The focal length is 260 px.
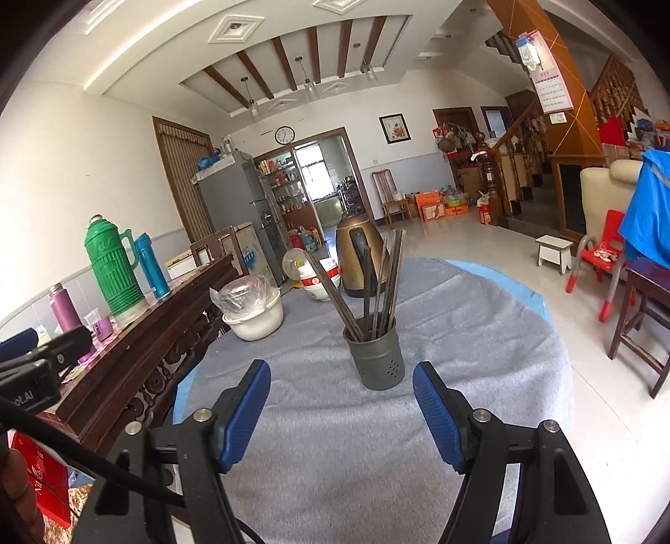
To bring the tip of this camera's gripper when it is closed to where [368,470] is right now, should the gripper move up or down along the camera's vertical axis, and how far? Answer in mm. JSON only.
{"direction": "down", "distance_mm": 179}

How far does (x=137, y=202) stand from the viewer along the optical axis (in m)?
1.600

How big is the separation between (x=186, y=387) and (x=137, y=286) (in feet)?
1.135

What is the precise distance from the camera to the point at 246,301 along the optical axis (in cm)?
63.4

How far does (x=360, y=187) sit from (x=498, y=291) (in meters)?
4.511

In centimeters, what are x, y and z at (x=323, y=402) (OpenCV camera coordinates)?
(-2.7, 17.8, 40.1)

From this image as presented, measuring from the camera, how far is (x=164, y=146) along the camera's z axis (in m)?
2.038

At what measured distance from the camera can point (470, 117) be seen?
3.868 meters

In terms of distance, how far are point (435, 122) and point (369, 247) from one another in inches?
197.00

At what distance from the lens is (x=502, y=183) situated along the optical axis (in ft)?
8.161

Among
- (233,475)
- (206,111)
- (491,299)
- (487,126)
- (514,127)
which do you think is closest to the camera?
(233,475)

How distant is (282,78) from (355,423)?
4080mm

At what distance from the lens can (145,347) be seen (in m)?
0.489

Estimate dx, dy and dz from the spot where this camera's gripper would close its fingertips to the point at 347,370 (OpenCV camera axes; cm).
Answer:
(1.3, 10.1, 32.6)

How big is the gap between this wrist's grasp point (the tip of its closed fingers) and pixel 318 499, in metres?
0.237

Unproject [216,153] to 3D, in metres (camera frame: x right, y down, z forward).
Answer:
(-1.613, -1.856, 2.733)

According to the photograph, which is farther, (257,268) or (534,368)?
(257,268)

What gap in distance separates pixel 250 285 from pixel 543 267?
2.092m

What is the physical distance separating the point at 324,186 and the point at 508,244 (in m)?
3.627

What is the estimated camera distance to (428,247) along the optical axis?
9.304 feet

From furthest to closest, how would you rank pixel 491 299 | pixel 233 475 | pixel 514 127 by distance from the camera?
pixel 514 127 > pixel 491 299 > pixel 233 475

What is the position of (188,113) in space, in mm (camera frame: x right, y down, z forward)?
(-2070, -2484, 2404)

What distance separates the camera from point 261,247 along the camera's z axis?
287.6 cm

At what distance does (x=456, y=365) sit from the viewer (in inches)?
14.73

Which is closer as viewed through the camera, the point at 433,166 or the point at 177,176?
the point at 177,176

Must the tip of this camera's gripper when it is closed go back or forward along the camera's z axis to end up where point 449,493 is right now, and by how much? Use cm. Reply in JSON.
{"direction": "forward", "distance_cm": 6.9}

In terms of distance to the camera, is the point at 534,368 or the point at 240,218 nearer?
the point at 534,368
